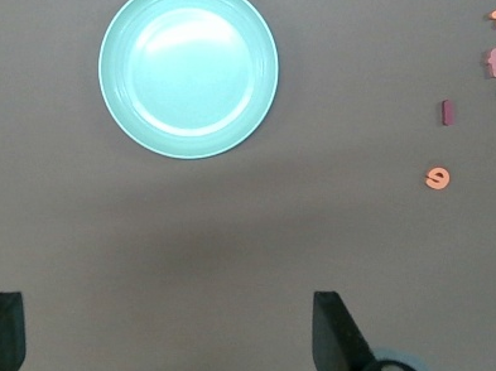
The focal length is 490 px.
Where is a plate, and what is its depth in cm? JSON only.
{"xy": [187, 56], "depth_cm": 55.5}
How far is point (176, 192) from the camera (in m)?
0.576
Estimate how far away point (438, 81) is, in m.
0.559
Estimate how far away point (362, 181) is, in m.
0.571
